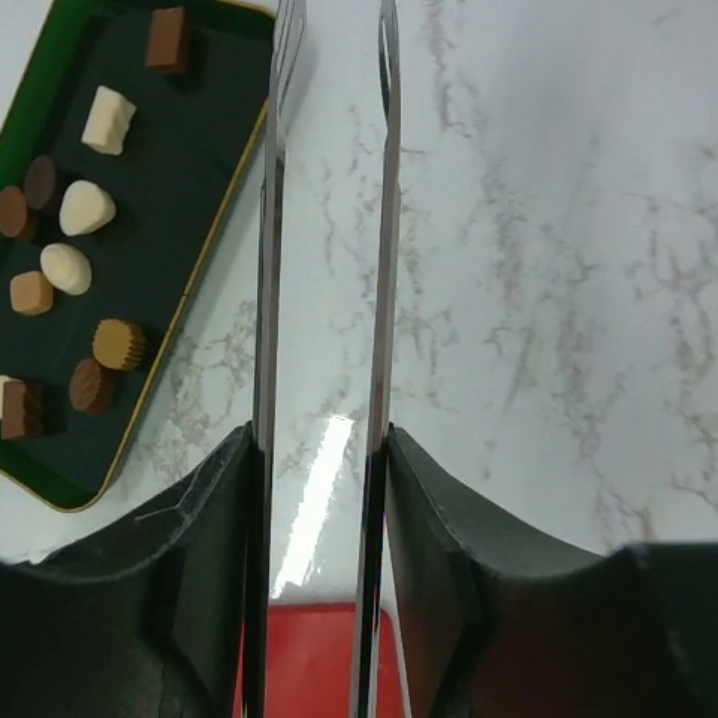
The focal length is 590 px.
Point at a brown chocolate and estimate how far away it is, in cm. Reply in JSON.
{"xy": [168, 51], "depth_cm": 34.9}
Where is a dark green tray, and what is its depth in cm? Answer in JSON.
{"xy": [171, 183], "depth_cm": 36.2}
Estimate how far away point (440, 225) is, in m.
0.310
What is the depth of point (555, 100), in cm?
29.6
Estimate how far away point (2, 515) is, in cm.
38.5
